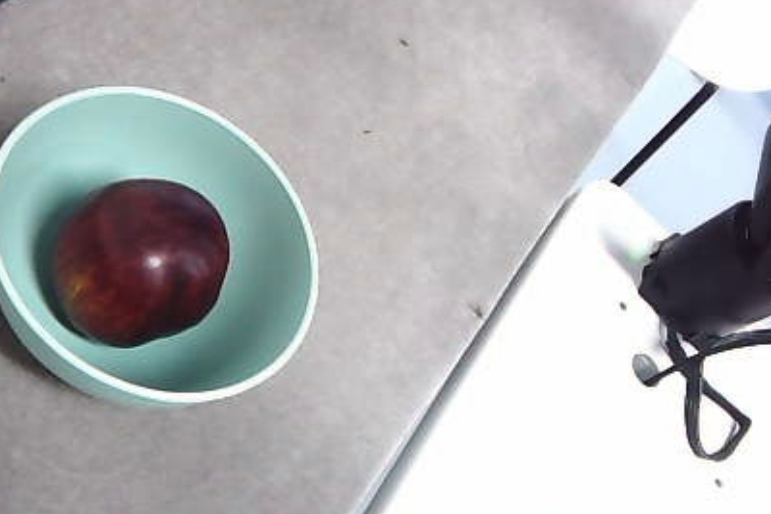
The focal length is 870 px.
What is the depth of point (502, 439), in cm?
41.3
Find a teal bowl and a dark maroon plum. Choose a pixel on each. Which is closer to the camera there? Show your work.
Teal bowl: pixel (89, 139), depth ≈ 32.9 cm
Dark maroon plum: pixel (139, 255), depth ≈ 29.0 cm
Compare the depths: 29.0 < 32.9
Answer: dark maroon plum
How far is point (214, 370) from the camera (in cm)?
32.2
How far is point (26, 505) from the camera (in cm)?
30.2
